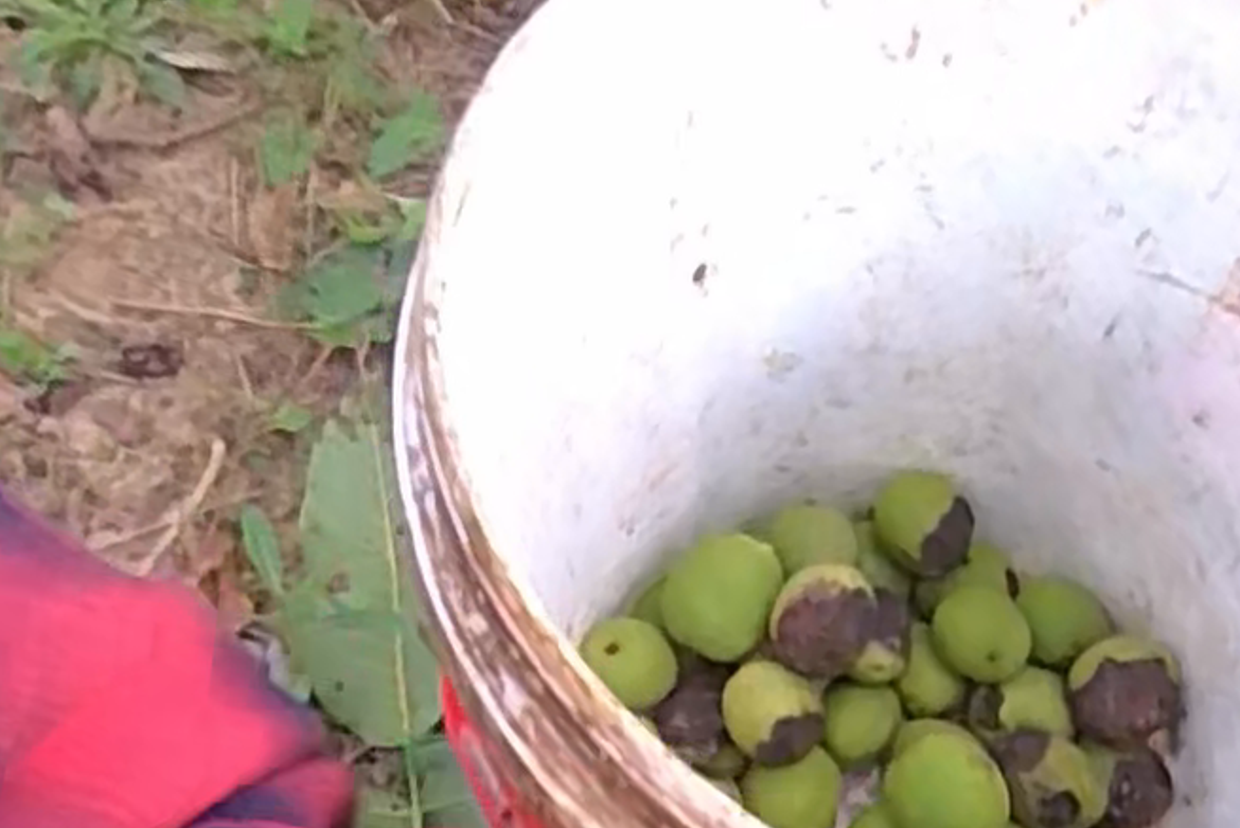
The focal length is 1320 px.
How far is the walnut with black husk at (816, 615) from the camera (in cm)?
54.6
